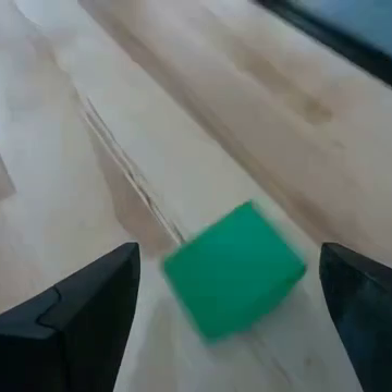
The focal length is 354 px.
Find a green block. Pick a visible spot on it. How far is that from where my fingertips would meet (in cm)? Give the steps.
Where the fingertips would meet: pixel (234, 261), depth ≈ 11.0 cm
Green block: pixel (232, 270), depth ≈ 10.8 cm
Forward = object depth − fingertip depth = 10.8 − 11.0 = -0.2 cm
Right of the fingertips ≈ -0.1 cm
Down from the fingertips ≈ 0.3 cm
Total distance = √(forward² + right² + down²) = √((-0.2)² + (-0.1)² + 0.3²) = 0.4 cm
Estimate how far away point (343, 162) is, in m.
0.154
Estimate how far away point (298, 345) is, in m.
0.113
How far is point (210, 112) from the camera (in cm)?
17.6
